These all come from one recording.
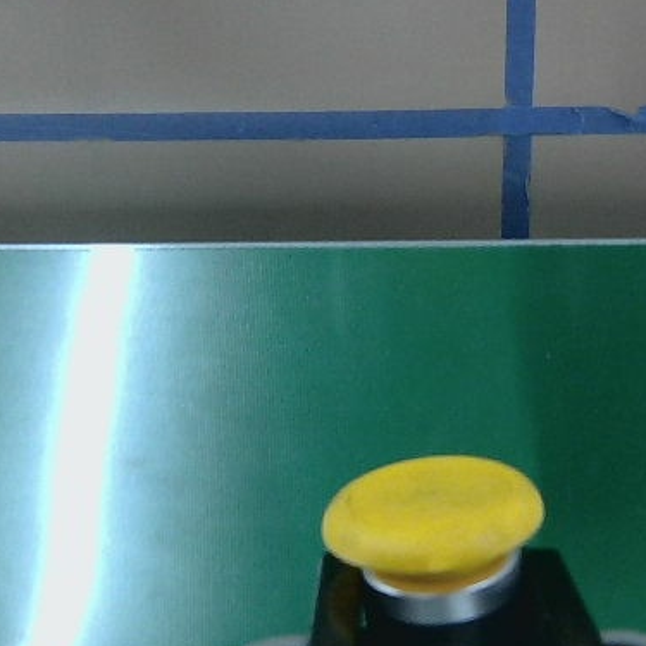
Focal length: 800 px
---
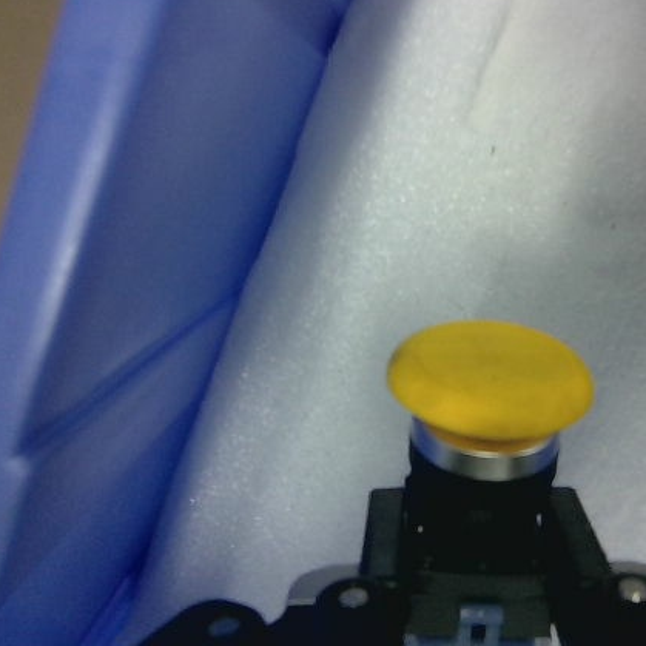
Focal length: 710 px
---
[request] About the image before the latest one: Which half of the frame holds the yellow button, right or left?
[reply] Right.
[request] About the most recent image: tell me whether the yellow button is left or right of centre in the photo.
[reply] Right.
